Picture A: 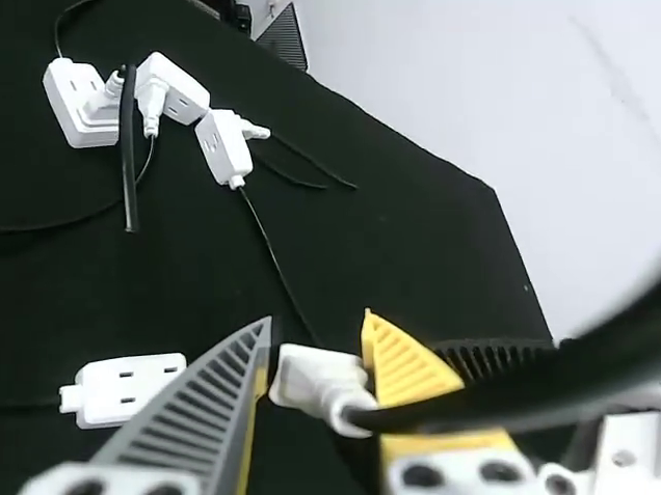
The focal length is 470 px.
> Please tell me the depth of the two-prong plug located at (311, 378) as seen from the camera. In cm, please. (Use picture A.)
10.3
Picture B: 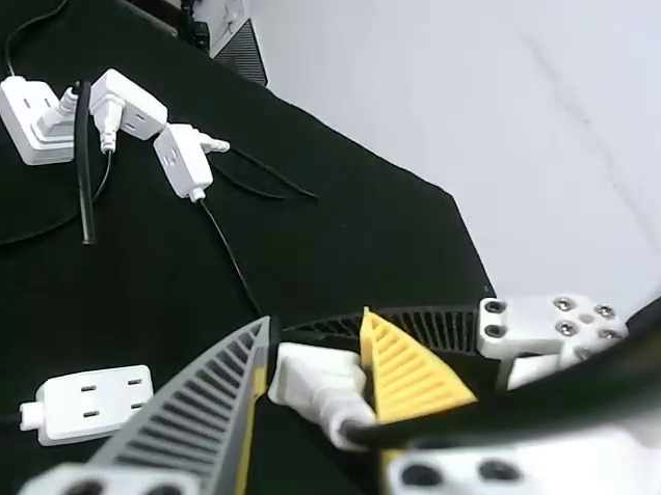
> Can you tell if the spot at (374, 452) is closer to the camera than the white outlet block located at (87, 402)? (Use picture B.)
Yes
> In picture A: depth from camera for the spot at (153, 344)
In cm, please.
26.0
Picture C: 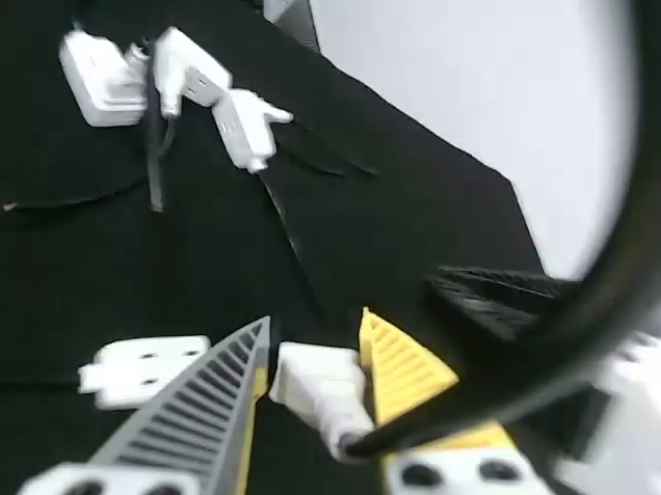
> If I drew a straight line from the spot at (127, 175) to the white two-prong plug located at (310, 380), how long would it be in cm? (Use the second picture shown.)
24.5
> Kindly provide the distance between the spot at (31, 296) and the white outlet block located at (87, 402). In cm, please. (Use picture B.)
6.0
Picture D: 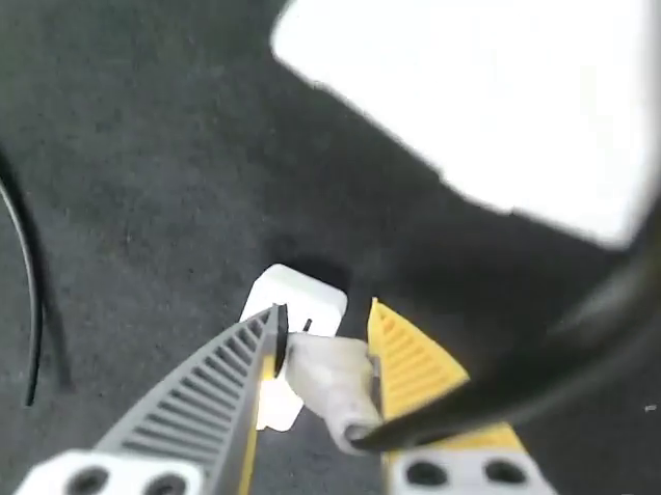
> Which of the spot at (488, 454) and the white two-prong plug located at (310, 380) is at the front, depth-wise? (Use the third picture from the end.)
spot at (488, 454)
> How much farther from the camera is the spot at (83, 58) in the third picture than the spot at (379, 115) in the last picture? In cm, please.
10.0
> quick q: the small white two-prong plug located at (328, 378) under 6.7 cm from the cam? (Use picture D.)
No
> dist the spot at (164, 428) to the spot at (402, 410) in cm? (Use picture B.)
4.4
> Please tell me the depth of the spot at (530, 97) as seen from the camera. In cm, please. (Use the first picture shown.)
81.0
